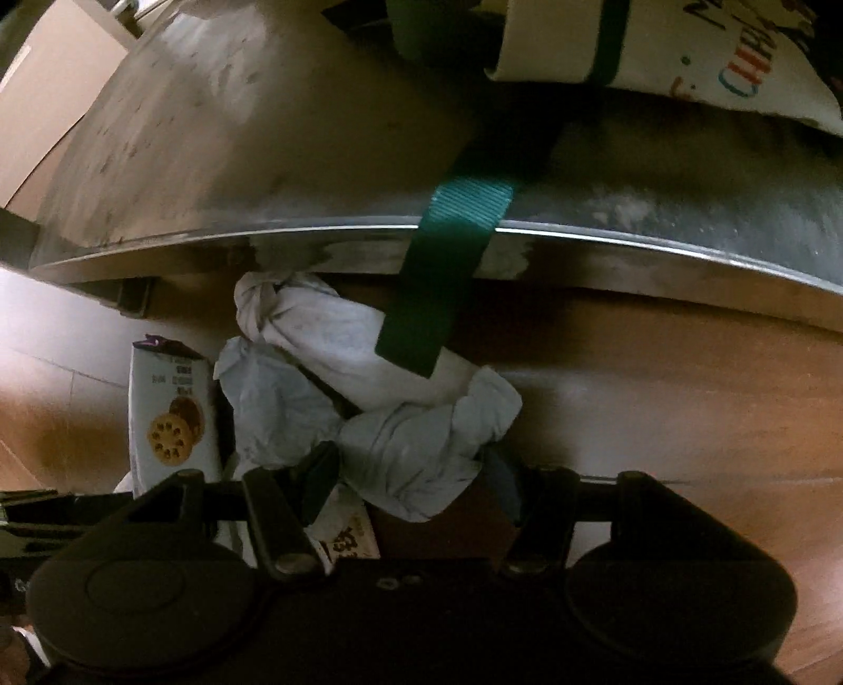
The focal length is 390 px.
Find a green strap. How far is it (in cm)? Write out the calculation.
Location: (469, 203)
Edge pixels: (430, 202), (492, 235)
Size in pixels = sqrt((492 - 430)**2 + (235 - 202)**2) = 70 px
True size ~ 1.6 cm
Distance = focal length * true size / size in pixels = 390 * 1.6 / 70 = 8.9 cm
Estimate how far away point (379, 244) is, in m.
0.099
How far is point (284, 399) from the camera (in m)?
0.164
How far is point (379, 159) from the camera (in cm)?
9.1
